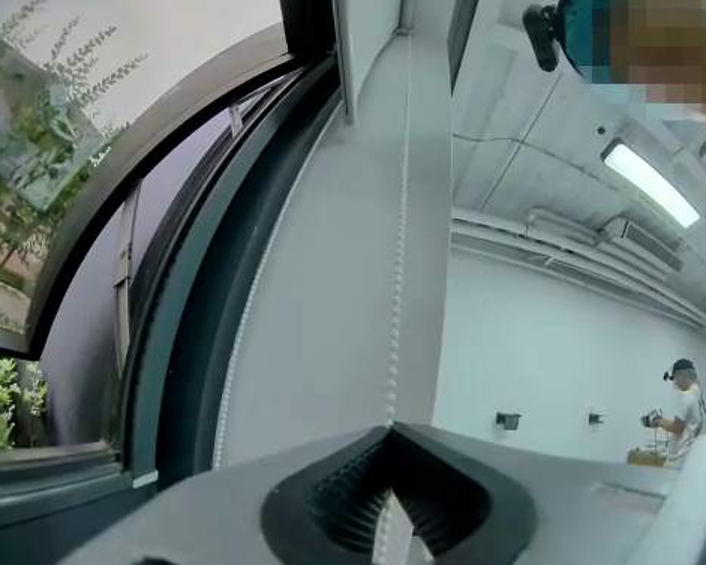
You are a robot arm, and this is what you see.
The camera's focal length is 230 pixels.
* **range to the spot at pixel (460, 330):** 174.5 cm
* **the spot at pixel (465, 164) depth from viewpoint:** 163.3 cm
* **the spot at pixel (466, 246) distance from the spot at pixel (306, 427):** 216.2 cm
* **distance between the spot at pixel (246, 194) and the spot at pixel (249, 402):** 25.2 cm
